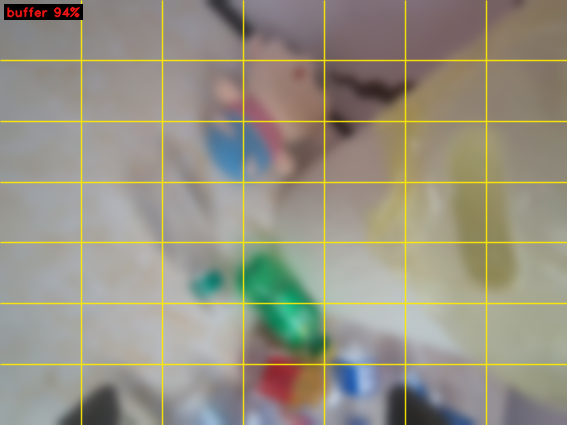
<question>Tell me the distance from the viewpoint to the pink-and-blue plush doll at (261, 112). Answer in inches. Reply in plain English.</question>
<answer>Estimated at 13.0 inches.</answer>
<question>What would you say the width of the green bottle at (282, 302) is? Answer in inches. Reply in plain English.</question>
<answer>I'd say 2.3 inches.</answer>
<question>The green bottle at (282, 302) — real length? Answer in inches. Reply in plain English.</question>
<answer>I'd say 6.0 inches.</answer>
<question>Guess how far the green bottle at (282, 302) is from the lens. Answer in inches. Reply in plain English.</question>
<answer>13.2 inches from the camera.</answer>
